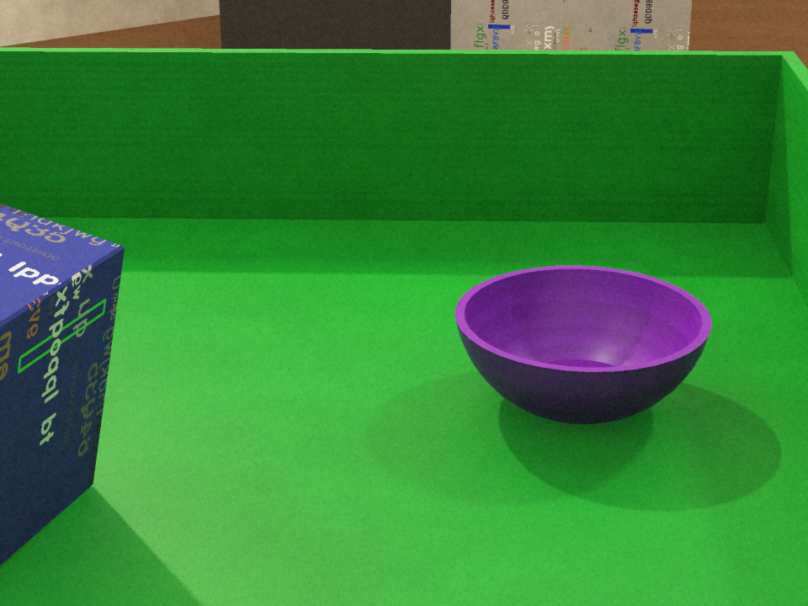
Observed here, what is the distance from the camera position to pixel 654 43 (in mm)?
2150

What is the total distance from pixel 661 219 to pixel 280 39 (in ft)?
8.811

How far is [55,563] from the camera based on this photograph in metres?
0.415

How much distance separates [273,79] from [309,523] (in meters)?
0.247

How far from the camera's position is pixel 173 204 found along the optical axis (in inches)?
25.58

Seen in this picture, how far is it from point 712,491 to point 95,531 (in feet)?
0.581

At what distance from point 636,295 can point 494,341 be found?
0.051 metres

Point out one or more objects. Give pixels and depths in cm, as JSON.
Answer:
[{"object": "bowl", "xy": [582, 336], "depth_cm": 52.3}]

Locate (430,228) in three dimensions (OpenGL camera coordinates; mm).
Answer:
(11, 31, -641)

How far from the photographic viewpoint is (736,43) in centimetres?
358.9

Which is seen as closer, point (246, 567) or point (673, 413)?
point (246, 567)

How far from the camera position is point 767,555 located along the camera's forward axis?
16.44 inches

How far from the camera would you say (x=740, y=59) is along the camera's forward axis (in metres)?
0.617

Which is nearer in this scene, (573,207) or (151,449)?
(151,449)

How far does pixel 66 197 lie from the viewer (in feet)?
2.133

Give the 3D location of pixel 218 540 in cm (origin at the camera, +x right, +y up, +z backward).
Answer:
(-5.1, -6.6, -42.5)

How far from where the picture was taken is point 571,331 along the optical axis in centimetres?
52.4

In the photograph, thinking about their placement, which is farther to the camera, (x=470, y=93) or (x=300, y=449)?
(x=470, y=93)
